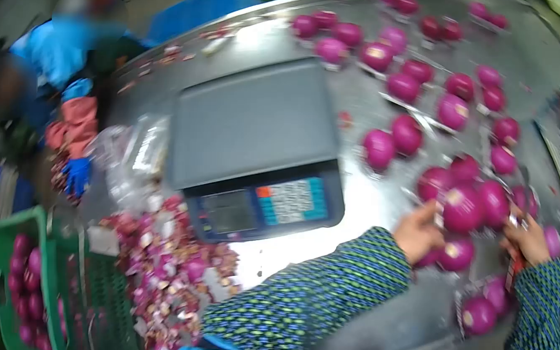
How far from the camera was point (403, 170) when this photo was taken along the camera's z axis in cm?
52.7

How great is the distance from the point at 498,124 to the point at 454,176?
226mm

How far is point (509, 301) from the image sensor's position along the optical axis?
290 mm

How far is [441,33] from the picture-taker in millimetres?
565

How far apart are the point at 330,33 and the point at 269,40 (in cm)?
19.9

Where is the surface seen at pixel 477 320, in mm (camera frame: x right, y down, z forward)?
(347, 266, 305)

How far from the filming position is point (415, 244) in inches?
11.22

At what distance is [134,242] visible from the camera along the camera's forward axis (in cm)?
55.5

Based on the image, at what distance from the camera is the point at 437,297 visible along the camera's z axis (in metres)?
0.384

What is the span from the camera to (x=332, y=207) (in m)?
0.471

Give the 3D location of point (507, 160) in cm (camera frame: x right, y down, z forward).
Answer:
(50.5, -4.1, 41.0)

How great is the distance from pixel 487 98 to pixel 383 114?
29.4 cm

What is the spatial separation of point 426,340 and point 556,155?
0.619m

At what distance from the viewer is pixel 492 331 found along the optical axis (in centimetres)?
28.7

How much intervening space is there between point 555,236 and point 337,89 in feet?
2.201

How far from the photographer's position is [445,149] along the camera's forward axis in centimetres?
49.0

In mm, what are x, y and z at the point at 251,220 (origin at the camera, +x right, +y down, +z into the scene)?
(-56, 87, 489)

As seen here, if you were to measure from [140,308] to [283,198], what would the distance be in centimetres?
43.8
